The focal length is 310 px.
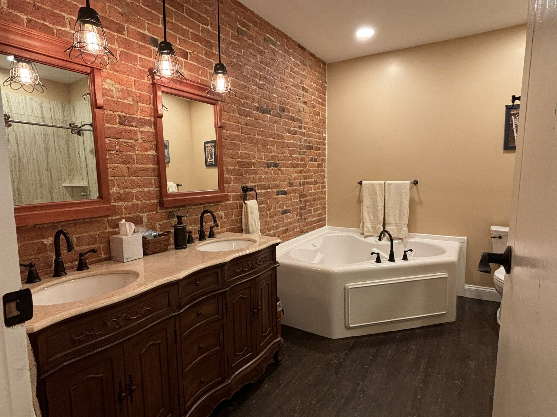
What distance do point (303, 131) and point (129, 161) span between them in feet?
7.13

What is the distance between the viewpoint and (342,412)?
5.77 ft

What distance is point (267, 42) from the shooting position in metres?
2.85

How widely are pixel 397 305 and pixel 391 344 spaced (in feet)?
1.09

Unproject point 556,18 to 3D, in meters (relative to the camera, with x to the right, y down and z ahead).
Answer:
(0.41, -0.28, 0.45)

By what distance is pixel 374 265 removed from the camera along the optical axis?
8.52 ft

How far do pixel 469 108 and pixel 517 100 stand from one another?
40cm

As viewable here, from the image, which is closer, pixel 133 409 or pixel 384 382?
pixel 133 409

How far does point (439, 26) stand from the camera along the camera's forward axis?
2.94 meters

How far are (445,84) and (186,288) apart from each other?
3.36 meters

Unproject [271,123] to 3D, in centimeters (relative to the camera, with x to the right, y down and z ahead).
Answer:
(-7, -83, 296)

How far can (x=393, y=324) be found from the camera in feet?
8.71

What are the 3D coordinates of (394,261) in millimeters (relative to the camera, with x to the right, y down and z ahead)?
(1035, 472, 2717)

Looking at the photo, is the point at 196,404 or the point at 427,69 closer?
the point at 196,404

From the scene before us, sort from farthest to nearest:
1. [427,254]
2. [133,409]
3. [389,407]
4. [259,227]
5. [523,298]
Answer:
[427,254]
[259,227]
[389,407]
[133,409]
[523,298]

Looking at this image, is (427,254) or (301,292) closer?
(301,292)

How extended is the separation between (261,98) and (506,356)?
258 centimetres

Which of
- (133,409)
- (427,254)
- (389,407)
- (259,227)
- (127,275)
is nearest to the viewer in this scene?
(133,409)

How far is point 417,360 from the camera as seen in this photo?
2242 millimetres

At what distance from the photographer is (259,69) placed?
9.09 ft

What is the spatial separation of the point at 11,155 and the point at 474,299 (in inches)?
158

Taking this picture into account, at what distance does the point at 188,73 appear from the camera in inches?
83.6

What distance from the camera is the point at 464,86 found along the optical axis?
3201 millimetres
